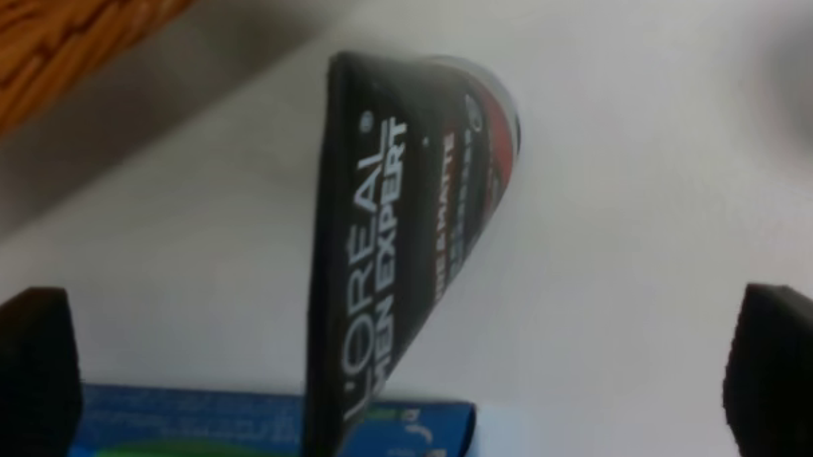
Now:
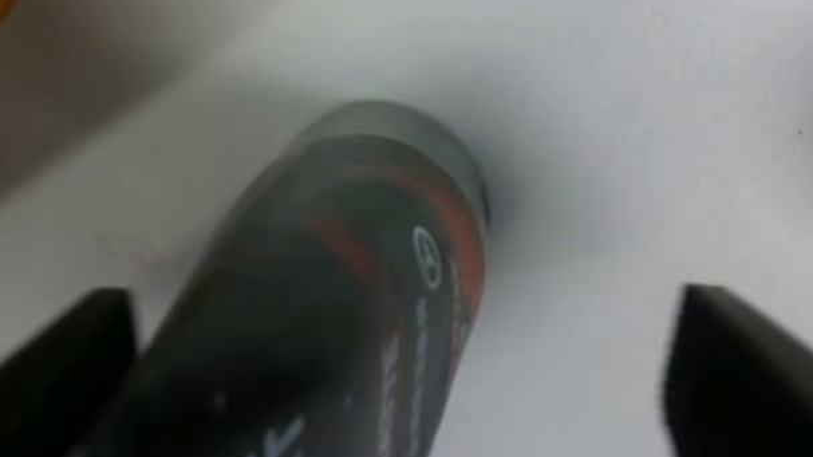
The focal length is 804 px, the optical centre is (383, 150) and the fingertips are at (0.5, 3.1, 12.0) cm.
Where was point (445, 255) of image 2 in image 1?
[485, 122]
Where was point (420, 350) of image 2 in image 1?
[466, 160]
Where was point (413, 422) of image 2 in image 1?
[460, 209]
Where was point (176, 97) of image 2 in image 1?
[308, 52]
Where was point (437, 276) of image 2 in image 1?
[479, 126]
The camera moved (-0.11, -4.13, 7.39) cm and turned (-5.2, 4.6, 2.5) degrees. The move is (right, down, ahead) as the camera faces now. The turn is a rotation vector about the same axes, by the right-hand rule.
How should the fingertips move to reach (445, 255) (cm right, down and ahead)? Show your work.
Same point in image 1: (485, 122)
Lens distortion: small
Without the rotation = (485, 122) rotated by (5.2, -4.6, -2.5) degrees = (418, 46)
Disparity in y = 46 - 255 = -209 px
Pixels from centre = 46 - 150 = -104 px
Depth = (focal length · move down - pixels from centre · move ahead) / disparity = (804 · (-4.13) - (-104) · 7.39) / (-209) = (-3320.52 - (-768.56)) / (-209) = -2551.96 / (-209) = 12.2 cm
Right of the camera = (x - centre x) · depth / focal length = (445 - 383) · 12.2 / 804 = 0.9 cm
Down from the camera = (y - centre y) · depth / focal length = (255 - 150) · 12.2 / 804 = 1.6 cm
From the fingertips = (right, down, depth) - fingertips = (0.9, 1.6, 12.2) - (0.5, 3.1, 12.0) = (0.4, -1.5, 0.2) cm
Between the fingers? maybe
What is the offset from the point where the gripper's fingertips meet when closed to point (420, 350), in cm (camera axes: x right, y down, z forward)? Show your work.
Same point in image 1: (466, 160)
Lens distortion: small
Without the rotation = (466, 160) rotated by (5.2, -4.6, -2.5) degrees = (400, 85)
Disparity in y = 85 - 350 = -265 px
Pixels from centre = 85 - 150 = -65 px
Depth = (focal length · move down - pixels from centre · move ahead) / disparity = (804 · (-4.13) - (-65) · 7.39) / (-265) = (-3320.52 - (-480.35)) / (-265) = -2840.17 / (-265) = 10.7 cm
Right of the camera = (x - centre x) · depth / focal length = (420 - 383) · 10.7 / 804 = 0.5 cm
Down from the camera = (y - centre y) · depth / focal length = (350 - 150) · 10.7 / 804 = 2.7 cm
From the fingertips = (right, down, depth) - fingertips = (0.5, 2.7, 10.7) - (0.5, 3.1, 12.0) = (0.0, -0.4, -1.3) cm
Between the fingers? yes
